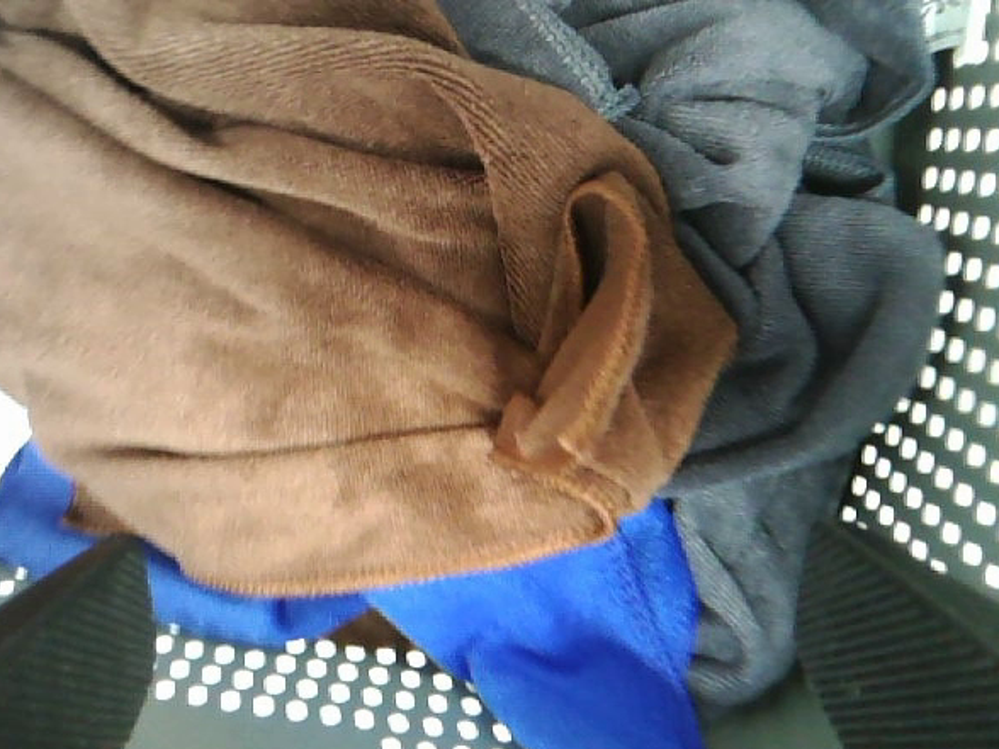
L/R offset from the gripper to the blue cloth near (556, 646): right by 2.8 cm
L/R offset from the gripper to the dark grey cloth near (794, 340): right by 8.4 cm
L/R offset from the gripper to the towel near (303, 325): left by 4.1 cm
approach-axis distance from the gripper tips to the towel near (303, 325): 10.7 cm
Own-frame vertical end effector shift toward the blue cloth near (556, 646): down
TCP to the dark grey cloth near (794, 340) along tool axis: 9.8 cm
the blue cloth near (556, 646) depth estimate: 24.6 cm
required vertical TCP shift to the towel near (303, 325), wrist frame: up by 0.6 cm
